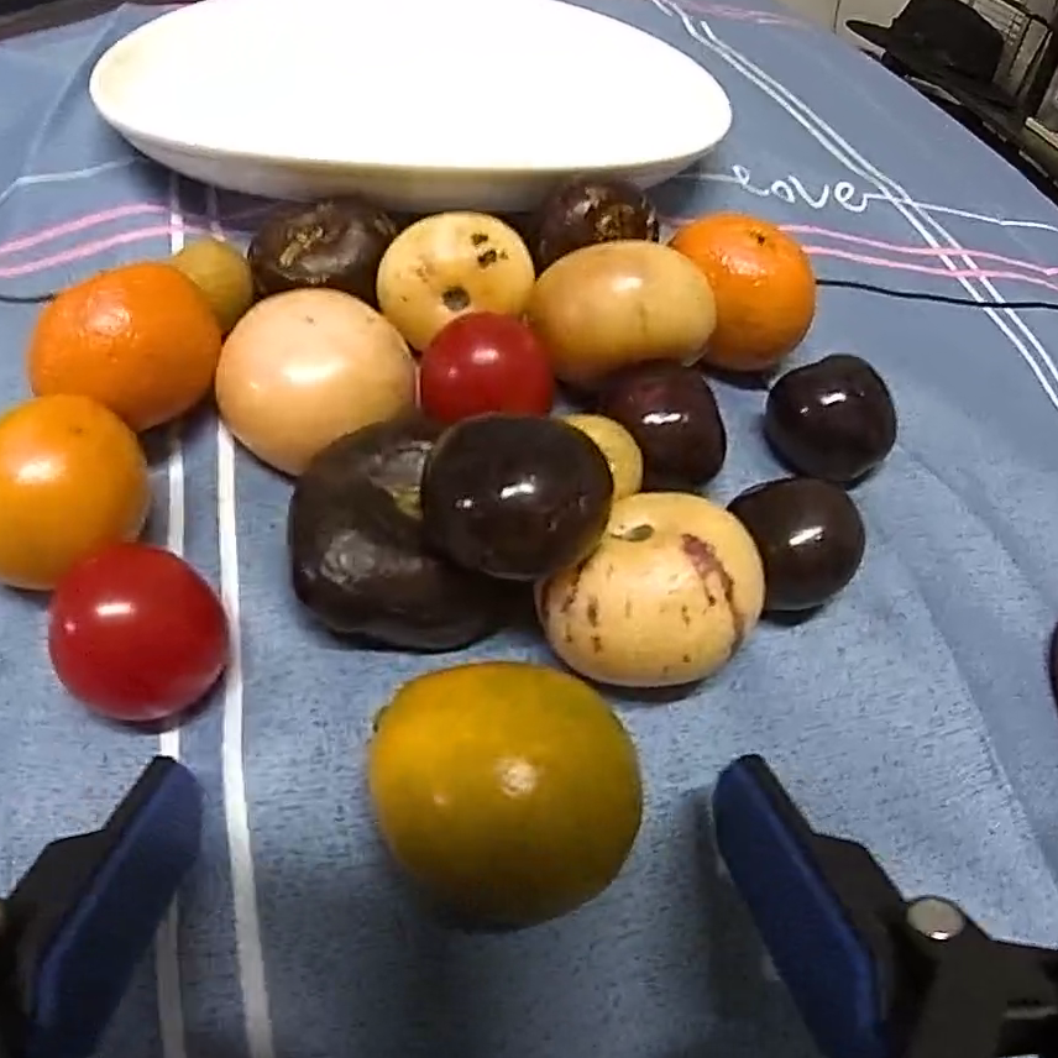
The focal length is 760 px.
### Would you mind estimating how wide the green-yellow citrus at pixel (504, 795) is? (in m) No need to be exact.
Around 0.04 m across.

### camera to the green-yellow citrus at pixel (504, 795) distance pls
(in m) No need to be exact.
I'd say 0.10 m.

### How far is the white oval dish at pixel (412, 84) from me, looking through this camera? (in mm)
Somewhere near 290 mm.

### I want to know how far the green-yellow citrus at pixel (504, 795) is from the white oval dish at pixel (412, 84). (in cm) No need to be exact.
That's roughly 31 cm.

